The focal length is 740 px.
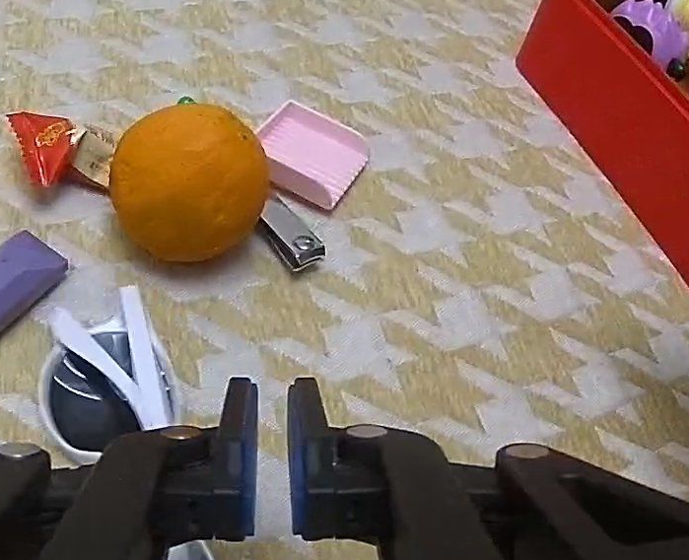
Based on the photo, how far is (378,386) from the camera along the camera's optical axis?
0.25m

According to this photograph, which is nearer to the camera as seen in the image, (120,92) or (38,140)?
(38,140)

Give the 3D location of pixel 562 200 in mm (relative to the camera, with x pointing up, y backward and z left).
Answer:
(35, -327, -100)

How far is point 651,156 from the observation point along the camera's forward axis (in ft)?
1.04

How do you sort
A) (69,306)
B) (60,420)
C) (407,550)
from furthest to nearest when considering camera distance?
(69,306) → (60,420) → (407,550)

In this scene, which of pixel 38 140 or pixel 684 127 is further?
pixel 684 127

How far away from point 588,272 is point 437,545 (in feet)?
0.82

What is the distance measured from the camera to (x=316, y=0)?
377 millimetres

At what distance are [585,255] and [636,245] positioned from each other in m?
0.03

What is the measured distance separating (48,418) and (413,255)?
14.8 centimetres

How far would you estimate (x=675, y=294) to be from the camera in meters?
0.31

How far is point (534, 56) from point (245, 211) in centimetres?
20.9

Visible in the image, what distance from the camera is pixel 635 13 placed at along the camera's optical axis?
360 mm

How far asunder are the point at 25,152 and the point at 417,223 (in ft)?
0.51

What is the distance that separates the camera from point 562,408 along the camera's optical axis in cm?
25.9

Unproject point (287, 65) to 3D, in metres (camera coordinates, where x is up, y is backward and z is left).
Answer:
(0.101, -0.338, 0.026)

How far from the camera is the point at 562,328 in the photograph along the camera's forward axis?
282 millimetres

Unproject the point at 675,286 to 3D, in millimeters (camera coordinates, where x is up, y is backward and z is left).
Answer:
(-5, -313, -151)

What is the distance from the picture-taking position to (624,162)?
0.33m

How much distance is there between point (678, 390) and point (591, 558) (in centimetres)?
23.7

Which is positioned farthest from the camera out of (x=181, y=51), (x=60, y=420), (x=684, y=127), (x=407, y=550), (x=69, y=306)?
(x=181, y=51)

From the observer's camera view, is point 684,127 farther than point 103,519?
Yes

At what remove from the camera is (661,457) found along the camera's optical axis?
0.841ft
